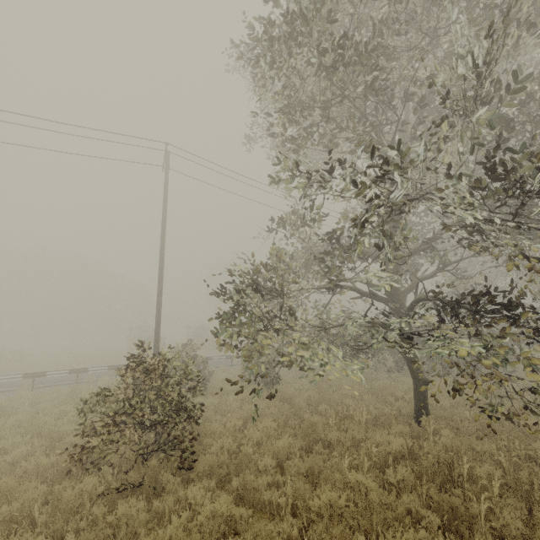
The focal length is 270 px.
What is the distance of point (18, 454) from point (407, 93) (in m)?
12.5

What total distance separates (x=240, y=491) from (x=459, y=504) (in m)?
3.77

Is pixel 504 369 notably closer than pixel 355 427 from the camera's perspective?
No

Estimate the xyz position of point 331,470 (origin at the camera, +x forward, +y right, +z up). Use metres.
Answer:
(5.69, 1.29, -4.22)

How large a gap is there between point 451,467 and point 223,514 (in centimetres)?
446

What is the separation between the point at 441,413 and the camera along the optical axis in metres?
8.75

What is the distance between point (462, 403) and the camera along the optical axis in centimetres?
1000

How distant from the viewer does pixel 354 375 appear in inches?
208

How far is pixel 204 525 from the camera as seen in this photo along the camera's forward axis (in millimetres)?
4141

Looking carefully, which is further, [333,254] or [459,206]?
[333,254]

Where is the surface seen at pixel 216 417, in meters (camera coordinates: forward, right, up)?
(9.27, -1.84, -5.05)

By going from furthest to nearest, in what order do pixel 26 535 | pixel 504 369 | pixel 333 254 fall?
pixel 504 369 > pixel 333 254 > pixel 26 535

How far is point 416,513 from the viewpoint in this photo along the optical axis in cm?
463

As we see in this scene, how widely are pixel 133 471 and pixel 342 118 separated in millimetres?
10301

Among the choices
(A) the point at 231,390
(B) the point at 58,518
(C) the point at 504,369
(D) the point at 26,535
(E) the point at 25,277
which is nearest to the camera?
(D) the point at 26,535

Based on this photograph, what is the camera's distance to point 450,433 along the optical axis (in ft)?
23.2

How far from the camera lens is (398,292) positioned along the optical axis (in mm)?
9555

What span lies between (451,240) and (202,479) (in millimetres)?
21638

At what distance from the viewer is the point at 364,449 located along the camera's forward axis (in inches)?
250

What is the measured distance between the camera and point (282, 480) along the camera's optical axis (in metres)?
5.87

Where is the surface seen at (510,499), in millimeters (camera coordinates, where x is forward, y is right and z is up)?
(4742, 4216, -4023)

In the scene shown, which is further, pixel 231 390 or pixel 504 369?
pixel 504 369
